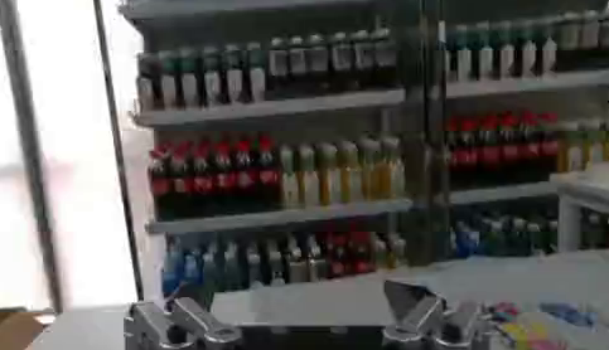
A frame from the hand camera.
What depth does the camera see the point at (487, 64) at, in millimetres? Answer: 1452 mm
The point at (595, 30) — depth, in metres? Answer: 1.474 m
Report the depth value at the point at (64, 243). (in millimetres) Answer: 1951 mm
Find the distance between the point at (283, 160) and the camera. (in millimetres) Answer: 1389 mm
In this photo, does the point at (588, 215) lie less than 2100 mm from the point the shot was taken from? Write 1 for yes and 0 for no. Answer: 1
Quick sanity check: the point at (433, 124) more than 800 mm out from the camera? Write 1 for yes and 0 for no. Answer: 1
